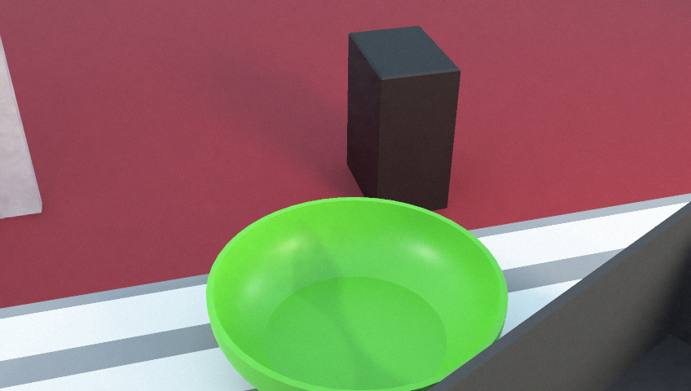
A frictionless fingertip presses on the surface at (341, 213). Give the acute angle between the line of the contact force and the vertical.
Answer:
~82 degrees
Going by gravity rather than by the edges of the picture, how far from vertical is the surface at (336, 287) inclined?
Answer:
~90 degrees
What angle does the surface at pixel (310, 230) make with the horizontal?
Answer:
~67 degrees
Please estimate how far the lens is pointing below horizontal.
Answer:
~34 degrees
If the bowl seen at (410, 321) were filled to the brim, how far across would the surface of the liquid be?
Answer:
~13 cm
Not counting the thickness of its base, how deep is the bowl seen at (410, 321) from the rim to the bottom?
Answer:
~3 cm
